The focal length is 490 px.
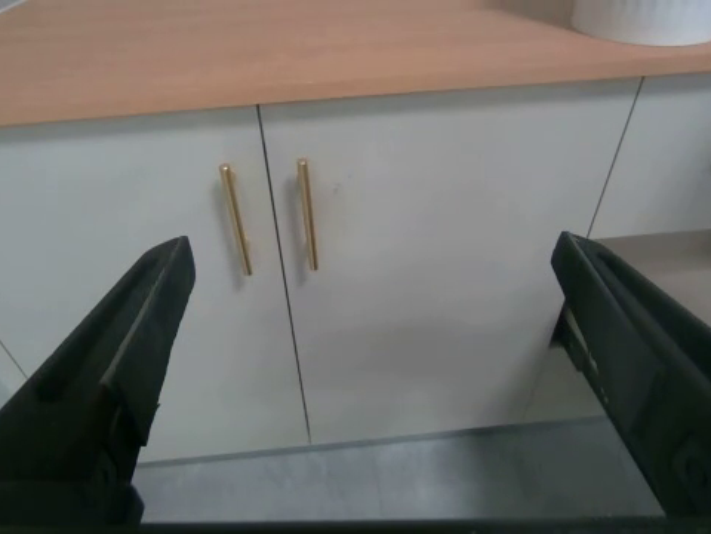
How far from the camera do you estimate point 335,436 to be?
0.88 meters

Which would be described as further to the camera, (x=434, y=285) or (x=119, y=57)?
(x=434, y=285)

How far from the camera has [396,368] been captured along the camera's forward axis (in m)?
0.77

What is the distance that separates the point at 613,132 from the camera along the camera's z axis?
55.3 cm

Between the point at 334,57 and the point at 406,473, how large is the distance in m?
0.79

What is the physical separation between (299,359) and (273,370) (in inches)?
1.78

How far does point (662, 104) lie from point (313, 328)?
0.50 meters

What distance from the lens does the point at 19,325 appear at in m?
0.60

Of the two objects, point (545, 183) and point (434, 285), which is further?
point (434, 285)

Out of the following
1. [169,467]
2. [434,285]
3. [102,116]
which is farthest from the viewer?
[169,467]

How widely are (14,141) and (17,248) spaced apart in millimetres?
135

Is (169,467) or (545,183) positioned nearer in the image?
(545,183)

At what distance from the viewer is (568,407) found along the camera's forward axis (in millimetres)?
920

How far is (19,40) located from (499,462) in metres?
1.05

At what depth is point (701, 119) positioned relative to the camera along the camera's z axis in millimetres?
559

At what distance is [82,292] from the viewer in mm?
583

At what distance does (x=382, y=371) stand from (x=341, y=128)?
16.46 inches

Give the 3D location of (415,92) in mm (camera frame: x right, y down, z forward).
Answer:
(57, -172, 483)

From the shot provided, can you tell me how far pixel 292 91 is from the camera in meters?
0.45

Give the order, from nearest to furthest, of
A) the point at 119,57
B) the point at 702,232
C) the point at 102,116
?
the point at 102,116
the point at 119,57
the point at 702,232

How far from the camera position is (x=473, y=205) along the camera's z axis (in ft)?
1.93

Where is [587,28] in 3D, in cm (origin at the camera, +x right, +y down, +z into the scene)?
(26.1, -26.9, 55.8)

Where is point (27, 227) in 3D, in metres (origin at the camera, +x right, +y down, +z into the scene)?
(-0.359, -0.043, 0.515)
